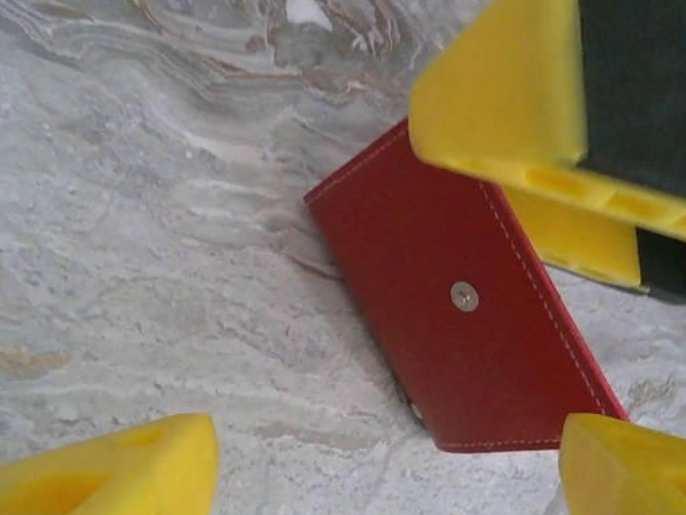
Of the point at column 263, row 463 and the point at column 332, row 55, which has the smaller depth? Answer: The point at column 263, row 463
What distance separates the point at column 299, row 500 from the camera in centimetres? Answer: Approx. 17.2cm
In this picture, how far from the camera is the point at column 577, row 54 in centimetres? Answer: Approx. 7.2cm
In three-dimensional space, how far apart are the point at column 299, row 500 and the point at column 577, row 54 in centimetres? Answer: Approx. 15.3cm
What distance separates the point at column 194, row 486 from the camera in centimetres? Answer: Approx. 8.7cm
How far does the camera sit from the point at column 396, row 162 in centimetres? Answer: Approx. 15.1cm
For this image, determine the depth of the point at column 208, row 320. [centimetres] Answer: Approx. 17.0cm
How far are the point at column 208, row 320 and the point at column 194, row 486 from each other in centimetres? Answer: Approx. 8.7cm
